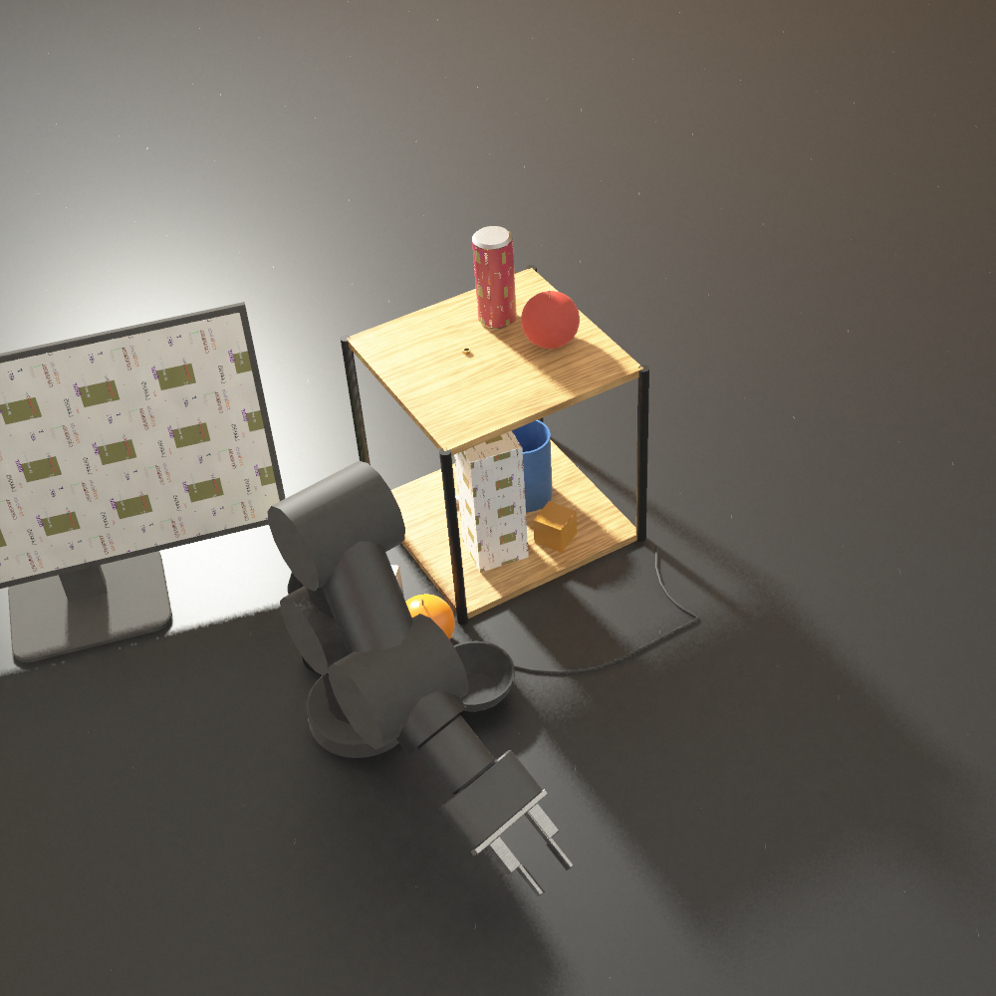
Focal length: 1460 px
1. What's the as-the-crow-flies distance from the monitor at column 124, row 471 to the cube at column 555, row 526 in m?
0.59m
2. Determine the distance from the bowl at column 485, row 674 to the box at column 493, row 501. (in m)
0.24m
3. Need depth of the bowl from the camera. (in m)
1.94m
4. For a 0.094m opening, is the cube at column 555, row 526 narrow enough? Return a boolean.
true
